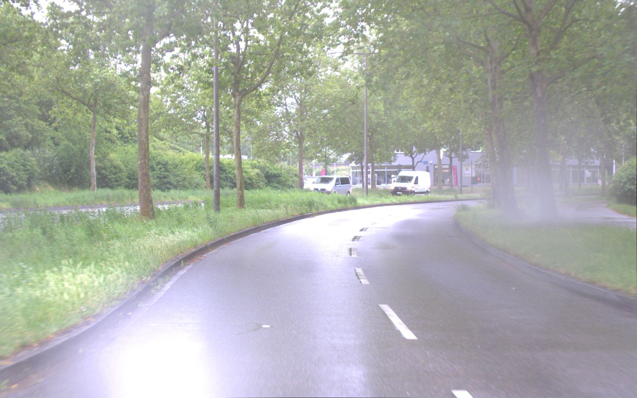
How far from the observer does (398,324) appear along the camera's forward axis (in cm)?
1220

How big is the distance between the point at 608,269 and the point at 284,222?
2107 centimetres

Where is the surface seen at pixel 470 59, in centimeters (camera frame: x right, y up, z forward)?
(639, 558, 4704)

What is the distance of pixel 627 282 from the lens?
15418 mm

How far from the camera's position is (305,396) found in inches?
323

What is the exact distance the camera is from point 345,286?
54.7ft

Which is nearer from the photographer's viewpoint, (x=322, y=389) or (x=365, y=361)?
(x=322, y=389)

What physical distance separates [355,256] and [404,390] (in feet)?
45.8

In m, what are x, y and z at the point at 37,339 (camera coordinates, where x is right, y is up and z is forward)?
(-2.25, -1.16, 9.15)

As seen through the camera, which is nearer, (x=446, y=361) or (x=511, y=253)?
(x=446, y=361)

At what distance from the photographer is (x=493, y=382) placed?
8.76 metres

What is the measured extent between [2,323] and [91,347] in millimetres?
826

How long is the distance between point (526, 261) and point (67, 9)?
64.6 ft

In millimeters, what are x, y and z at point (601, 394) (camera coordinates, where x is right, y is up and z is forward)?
(2108, -1463, 8398)

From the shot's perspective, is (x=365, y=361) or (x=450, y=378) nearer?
(x=450, y=378)

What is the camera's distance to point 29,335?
9.26 metres

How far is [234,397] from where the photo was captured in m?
8.07

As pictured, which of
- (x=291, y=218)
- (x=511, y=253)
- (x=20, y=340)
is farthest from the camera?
(x=291, y=218)

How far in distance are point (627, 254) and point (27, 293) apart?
11.8 meters

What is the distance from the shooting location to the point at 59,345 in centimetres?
929

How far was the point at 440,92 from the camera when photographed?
173 feet

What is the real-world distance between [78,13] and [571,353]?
23.4 metres

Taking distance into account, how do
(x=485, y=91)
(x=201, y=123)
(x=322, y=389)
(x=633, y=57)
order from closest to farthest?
(x=322, y=389)
(x=633, y=57)
(x=485, y=91)
(x=201, y=123)
